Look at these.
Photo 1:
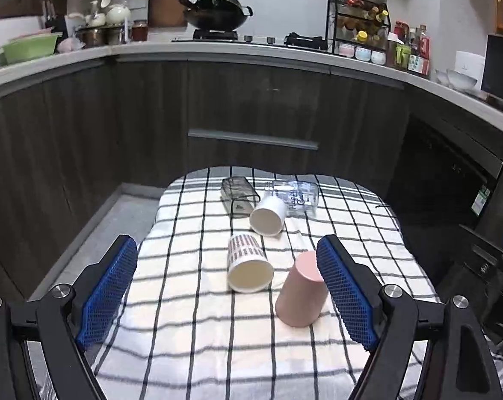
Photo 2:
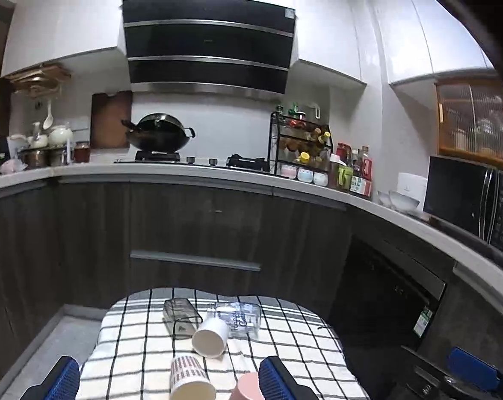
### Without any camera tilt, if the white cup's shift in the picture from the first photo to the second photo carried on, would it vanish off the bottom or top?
Bottom.

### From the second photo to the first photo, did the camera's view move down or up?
Down.

